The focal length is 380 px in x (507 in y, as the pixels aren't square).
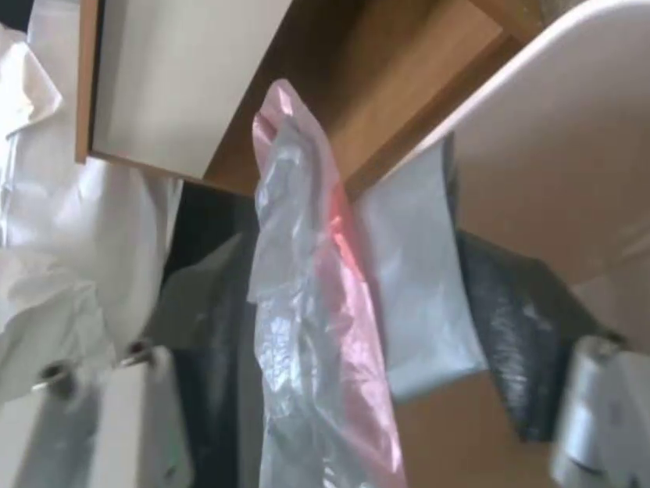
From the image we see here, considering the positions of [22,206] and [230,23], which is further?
[22,206]

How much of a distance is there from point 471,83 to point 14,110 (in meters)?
0.621

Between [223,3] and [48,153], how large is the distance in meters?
0.367

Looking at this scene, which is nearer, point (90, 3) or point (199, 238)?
point (90, 3)

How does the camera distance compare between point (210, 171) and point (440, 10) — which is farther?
point (210, 171)

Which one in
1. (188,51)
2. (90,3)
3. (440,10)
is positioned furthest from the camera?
(440,10)

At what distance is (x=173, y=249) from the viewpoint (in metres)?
0.617

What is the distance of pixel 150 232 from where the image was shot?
578 mm

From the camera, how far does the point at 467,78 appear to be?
464mm

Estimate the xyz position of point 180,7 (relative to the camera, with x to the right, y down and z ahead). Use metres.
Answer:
(-0.133, -0.163, 0.346)

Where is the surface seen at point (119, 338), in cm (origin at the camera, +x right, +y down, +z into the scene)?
(-29.1, 10.0, 52.5)

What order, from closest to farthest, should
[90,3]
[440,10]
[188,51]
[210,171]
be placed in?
[90,3] < [188,51] < [440,10] < [210,171]

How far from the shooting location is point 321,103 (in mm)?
708

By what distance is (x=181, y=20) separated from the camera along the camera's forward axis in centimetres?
35.8

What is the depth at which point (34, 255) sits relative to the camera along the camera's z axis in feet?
1.458

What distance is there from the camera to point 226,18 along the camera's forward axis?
36.0 centimetres

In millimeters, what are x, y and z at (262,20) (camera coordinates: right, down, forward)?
(-61, -162, 367)

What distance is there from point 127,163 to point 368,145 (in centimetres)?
35.0

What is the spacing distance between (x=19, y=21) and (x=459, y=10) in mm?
709

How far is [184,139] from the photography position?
497mm

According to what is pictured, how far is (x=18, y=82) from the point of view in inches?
20.81

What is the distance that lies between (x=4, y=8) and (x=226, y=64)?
0.506 meters

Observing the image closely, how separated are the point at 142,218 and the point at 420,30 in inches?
17.88
